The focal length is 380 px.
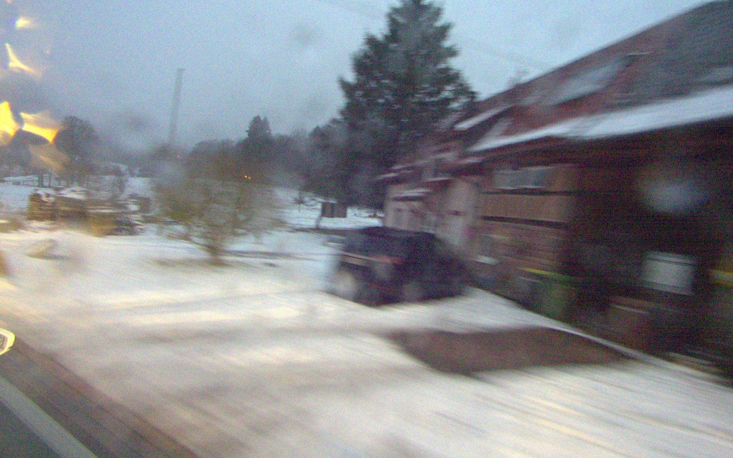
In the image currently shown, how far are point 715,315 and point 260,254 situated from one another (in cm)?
1279

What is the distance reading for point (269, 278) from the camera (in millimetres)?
8775

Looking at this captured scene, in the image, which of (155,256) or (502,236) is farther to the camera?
(502,236)

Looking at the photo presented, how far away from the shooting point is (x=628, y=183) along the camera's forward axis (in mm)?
8528

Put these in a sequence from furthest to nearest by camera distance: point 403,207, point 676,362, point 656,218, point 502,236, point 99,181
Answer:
point 403,207, point 99,181, point 502,236, point 656,218, point 676,362

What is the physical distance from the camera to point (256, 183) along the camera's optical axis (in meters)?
10.3

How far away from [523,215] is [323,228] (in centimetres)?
2408

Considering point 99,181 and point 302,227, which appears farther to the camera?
point 302,227

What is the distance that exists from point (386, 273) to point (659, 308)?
18.1ft

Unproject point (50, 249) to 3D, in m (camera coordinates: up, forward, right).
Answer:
(-0.22, 8.55, -7.21)

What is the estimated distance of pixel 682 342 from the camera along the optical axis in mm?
6889

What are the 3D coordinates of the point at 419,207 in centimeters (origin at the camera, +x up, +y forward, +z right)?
(156, 1894, 260)

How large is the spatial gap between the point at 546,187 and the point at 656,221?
3352 millimetres

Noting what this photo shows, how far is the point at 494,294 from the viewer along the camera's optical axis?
11494 millimetres

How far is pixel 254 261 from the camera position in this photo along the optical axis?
38.2 ft

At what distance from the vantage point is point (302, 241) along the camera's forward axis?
2211 centimetres

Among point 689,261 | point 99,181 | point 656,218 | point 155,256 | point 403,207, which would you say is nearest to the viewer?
point 689,261

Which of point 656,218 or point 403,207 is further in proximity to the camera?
point 403,207

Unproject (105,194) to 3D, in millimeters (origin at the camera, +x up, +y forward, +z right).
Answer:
(1575, 13863, -9679)

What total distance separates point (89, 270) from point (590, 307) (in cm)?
1127

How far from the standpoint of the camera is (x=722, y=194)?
6857 mm

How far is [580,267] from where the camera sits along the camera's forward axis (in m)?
9.48

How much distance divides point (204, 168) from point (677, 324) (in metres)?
10.5
